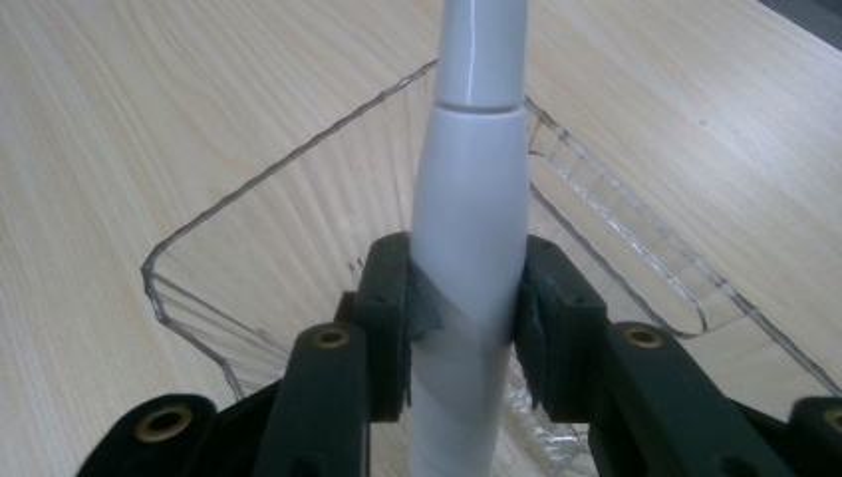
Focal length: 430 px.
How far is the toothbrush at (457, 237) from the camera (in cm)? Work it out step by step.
Physical size ≈ 2.3 cm
Opposite edges: (411, 237), (525, 239)
Size in the image = √((525 − 411)² + (239 − 237)²) = 114 px
Distance = focal length × physical size / size in the image = 430 × 2.3 / 114 = 8.7 cm
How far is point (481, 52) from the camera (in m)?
0.076
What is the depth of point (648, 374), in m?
0.061
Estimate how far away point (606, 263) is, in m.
0.207
